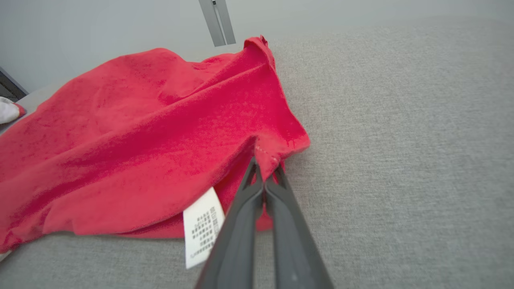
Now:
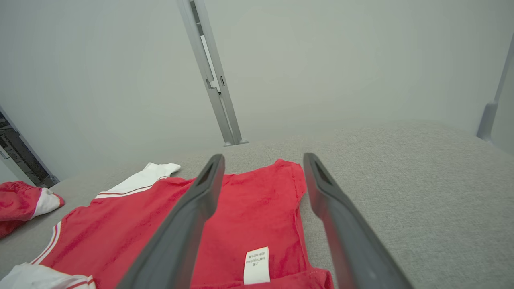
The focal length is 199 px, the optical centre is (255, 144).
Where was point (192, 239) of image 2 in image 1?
on the gripper
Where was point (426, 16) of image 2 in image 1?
out of view
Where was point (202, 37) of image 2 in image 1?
out of view
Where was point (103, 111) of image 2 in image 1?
[65, 10]
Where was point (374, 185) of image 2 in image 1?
[416, 79]
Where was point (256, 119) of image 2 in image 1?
[255, 20]
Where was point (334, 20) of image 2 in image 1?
out of view
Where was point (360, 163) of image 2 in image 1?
[396, 55]
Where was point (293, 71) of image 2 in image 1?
out of view
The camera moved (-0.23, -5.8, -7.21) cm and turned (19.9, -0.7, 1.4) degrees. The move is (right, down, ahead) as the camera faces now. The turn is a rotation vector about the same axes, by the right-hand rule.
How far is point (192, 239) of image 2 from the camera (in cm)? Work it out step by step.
Same point in image 1: it moves with the camera, so can't triangulate
Estimated depth ≈ 6.7 cm
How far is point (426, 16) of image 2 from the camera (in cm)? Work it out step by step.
Same point in image 1: out of view, so can't triangulate
Estimated depth ≈ 57.3 cm
